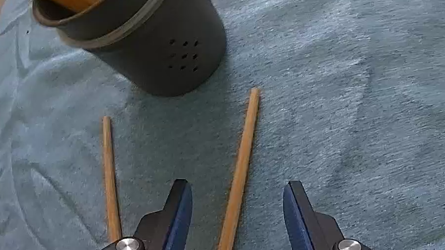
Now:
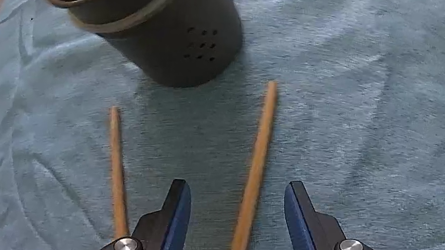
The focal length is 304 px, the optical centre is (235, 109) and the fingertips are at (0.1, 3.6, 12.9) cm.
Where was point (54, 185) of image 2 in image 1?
[51, 193]
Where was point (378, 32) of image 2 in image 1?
[359, 35]
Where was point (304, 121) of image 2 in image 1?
[286, 126]
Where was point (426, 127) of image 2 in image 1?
[409, 129]
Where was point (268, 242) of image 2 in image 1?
[253, 244]
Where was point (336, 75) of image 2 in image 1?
[318, 80]
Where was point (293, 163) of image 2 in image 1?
[276, 167]
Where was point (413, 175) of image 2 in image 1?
[395, 177]
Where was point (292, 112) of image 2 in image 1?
[275, 118]
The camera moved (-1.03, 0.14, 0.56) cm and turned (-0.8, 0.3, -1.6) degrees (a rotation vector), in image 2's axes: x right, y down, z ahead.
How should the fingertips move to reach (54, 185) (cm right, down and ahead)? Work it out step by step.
In image 1: (51, 193)
Lens distortion: too large to triangulate
Estimated depth ≈ 19.7 cm
Right of the camera ≈ -13.9 cm
Down from the camera ≈ 5.8 cm
Offset = (right, down, depth) - fingertips = (-13.9, 5.8, 19.7) - (0.1, 3.6, 12.9) = (-14.0, 2.2, 6.8) cm
Would the fingertips close on that exact spot? no
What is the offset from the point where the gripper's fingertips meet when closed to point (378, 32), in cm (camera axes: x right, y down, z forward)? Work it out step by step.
In image 1: (359, 35)
Lens distortion: too large to triangulate
Estimated depth ≈ 16.6 cm
Right of the camera ≈ 8.7 cm
Down from the camera ≈ -4.7 cm
Offset = (right, down, depth) - fingertips = (8.7, -4.7, 16.6) - (0.1, 3.6, 12.9) = (8.6, -8.3, 3.7) cm
Would the fingertips close on that exact spot? no
